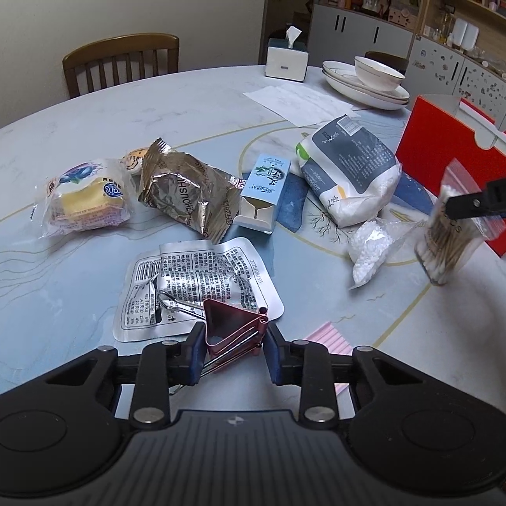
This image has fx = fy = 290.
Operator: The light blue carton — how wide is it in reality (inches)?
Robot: My estimate is 1.2 inches.
